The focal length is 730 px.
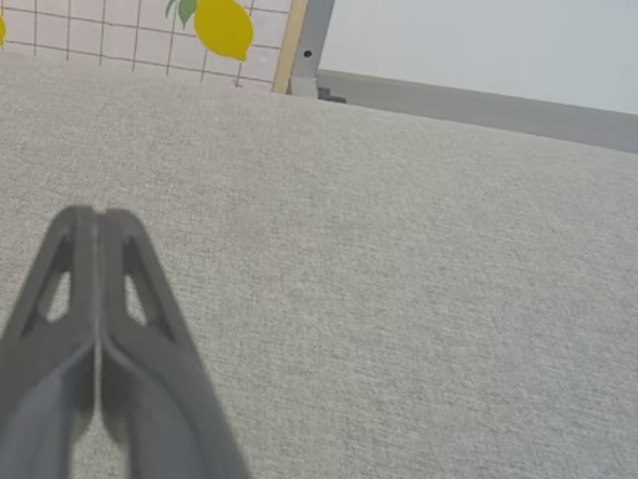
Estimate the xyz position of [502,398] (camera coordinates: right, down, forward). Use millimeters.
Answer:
(66, 60, 328)

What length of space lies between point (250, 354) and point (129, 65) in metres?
0.756

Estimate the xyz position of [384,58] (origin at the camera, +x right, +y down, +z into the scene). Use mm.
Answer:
(97, -275, 1184)

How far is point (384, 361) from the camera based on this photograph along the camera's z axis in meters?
0.323

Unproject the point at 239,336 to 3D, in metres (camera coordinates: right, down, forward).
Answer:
(-0.032, 0.040, 0.311)

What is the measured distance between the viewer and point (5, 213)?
32.6cm

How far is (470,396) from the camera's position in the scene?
12.68 inches

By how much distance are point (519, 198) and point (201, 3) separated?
0.614 m

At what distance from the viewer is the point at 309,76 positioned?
1093mm

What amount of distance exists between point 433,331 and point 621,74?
99.4 cm

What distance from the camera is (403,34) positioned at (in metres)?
1.159

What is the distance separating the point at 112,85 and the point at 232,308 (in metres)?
0.204

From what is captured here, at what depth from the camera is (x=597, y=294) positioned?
0.399 meters

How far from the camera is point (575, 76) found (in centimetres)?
121.8

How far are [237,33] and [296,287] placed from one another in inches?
27.46

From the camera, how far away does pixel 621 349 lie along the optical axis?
0.371 m

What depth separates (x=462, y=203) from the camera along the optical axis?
1.429 feet
